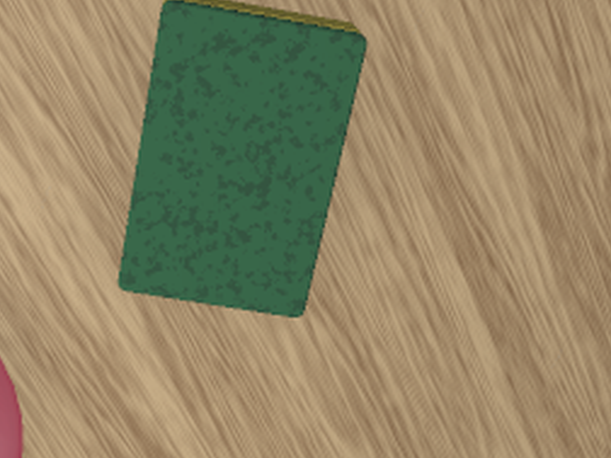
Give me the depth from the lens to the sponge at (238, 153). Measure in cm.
34.1 cm or so.
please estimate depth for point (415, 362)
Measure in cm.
Its depth is about 41.4 cm.
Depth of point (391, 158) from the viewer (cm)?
Approximately 37.8 cm.
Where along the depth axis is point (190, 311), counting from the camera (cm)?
Estimated at 39.5 cm.
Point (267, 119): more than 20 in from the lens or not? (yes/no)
No.
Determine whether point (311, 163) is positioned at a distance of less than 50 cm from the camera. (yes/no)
Yes.
